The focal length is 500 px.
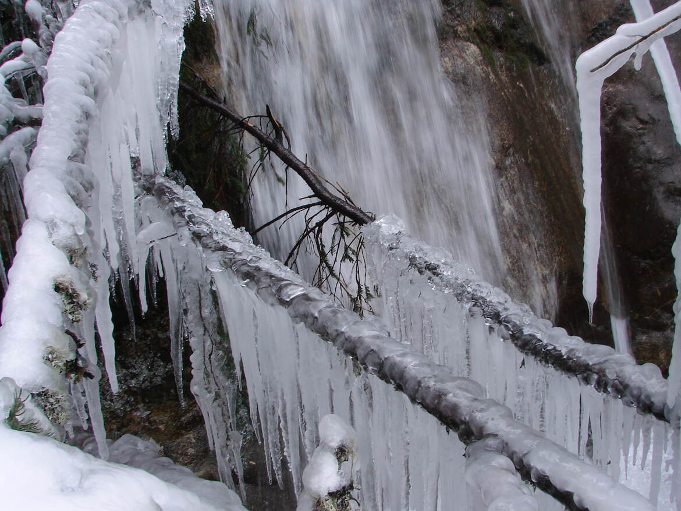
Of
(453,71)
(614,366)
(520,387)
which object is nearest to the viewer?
(614,366)

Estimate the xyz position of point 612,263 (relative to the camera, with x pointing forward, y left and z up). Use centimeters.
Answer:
(616, -334, -10)

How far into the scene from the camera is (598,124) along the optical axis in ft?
3.48

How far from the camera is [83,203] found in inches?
44.8

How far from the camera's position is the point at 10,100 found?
1.85 m

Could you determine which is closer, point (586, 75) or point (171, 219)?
point (586, 75)

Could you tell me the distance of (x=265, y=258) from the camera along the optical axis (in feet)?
4.88

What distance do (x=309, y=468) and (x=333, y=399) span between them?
1.35ft

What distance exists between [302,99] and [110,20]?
2.87 metres

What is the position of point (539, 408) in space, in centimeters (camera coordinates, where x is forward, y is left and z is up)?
(162, -64, -49)

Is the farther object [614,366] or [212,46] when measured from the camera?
[212,46]

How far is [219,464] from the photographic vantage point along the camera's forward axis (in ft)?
6.64

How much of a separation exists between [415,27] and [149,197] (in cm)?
441

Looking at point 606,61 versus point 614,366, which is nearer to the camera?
point 606,61

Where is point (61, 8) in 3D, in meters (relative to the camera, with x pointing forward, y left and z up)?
(1.88, 1.04, 0.92)

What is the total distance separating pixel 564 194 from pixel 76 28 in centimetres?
566

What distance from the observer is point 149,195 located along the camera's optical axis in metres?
1.92

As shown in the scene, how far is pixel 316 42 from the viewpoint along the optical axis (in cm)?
454

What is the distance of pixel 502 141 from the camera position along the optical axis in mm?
5582

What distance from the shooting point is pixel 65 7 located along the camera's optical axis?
1.88 metres

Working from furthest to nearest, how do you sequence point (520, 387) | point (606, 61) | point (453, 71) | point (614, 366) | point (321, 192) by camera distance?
point (453, 71) > point (321, 192) > point (520, 387) > point (614, 366) > point (606, 61)

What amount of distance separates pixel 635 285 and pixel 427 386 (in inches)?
239

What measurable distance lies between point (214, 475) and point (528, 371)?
5.53ft
